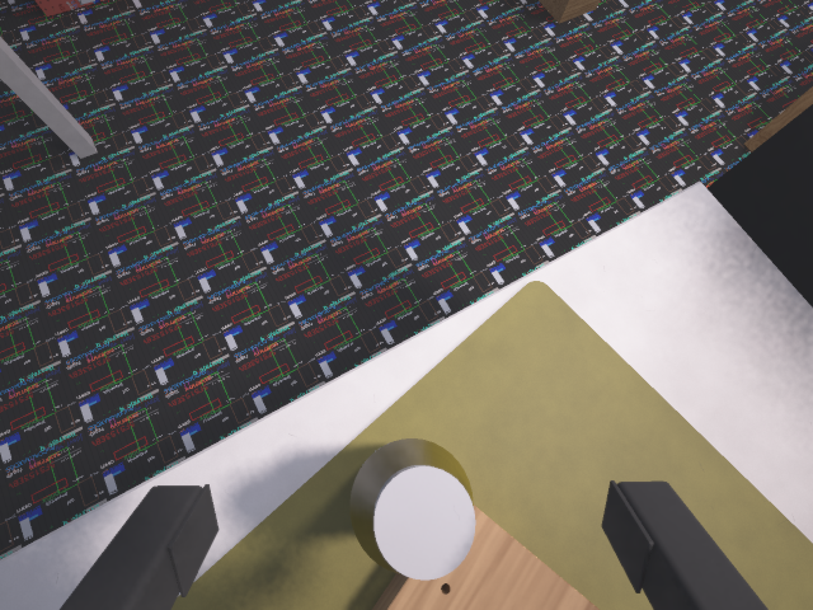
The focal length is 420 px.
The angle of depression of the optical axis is 70 degrees.
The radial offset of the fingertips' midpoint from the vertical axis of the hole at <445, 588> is 6.1 centimetres.
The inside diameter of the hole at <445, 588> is 0.5 centimetres.
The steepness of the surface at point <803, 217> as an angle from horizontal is 90 degrees.
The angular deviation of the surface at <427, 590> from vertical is 90 degrees.
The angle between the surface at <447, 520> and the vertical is 90 degrees.
